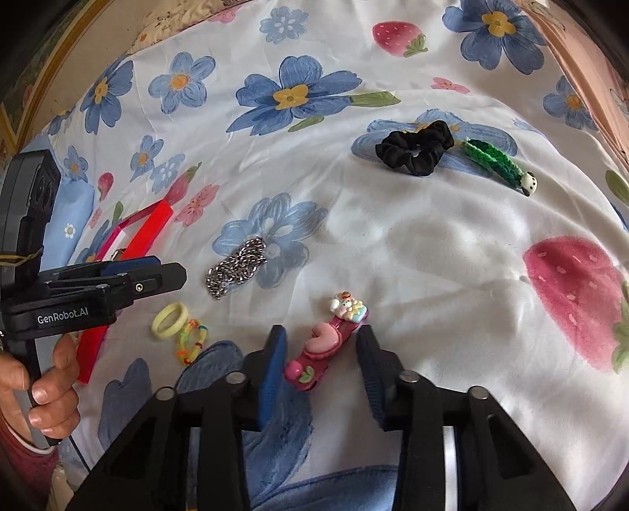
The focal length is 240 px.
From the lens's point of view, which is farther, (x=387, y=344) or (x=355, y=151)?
(x=355, y=151)

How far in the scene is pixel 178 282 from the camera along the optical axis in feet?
0.485

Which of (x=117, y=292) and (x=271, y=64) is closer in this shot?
(x=117, y=292)

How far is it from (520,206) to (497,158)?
2.27 inches

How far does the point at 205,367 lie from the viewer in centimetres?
12.9

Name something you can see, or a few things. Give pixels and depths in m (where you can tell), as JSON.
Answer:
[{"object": "hair clip", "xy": [326, 345], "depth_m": 0.115}, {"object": "scrunchie", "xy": [414, 151], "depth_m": 0.181}, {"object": "braided band", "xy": [497, 164]}]

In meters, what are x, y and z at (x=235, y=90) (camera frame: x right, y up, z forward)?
(-0.188, 0.401, 0.411)

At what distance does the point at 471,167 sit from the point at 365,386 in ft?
0.639

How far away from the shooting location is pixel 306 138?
28.2cm

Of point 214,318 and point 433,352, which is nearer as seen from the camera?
point 433,352

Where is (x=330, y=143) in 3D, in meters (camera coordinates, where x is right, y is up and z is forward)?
(0.013, 0.144, 0.250)

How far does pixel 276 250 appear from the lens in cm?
18.5

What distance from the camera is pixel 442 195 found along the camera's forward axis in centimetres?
15.7

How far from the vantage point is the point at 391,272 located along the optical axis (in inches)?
5.47

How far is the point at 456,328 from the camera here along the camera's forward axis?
99 mm

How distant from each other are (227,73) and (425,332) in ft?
1.990

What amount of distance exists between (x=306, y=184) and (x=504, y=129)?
0.868 feet

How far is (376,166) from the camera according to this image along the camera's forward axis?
0.198 metres
